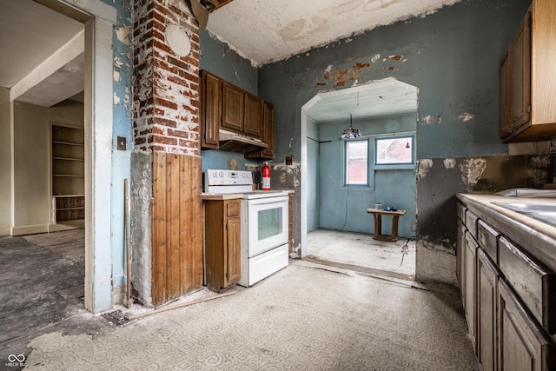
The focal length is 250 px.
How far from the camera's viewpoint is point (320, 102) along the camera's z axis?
4598mm

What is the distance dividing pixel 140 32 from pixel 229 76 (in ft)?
4.36

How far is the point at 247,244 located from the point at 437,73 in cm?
272

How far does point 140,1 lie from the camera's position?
7.14 ft

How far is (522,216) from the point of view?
0.81 m

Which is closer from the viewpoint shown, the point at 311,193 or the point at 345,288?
the point at 345,288

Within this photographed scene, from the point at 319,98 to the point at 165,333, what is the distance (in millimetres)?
3161

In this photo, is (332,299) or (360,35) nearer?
(332,299)

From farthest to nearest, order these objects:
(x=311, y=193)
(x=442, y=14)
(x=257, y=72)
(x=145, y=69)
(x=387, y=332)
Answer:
(x=311, y=193) → (x=257, y=72) → (x=442, y=14) → (x=145, y=69) → (x=387, y=332)

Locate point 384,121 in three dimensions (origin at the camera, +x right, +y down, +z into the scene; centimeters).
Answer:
(236, -143, 548)

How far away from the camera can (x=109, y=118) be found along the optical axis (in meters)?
2.05

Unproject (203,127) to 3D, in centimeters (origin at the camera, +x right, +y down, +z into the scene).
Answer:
(-79, -62, 263)

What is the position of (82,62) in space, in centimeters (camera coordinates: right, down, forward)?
(-271, -170, 344)

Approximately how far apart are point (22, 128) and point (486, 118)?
7644 mm

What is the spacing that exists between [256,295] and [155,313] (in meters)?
0.86

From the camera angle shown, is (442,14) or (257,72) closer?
(442,14)

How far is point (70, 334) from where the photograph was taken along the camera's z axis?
1721 mm

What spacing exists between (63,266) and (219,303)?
7.53ft

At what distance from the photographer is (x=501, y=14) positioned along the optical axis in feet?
7.76

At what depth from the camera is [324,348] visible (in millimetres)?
1588

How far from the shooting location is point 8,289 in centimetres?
238

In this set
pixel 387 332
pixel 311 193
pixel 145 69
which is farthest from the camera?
pixel 311 193

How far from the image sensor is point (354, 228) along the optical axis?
5.75 m
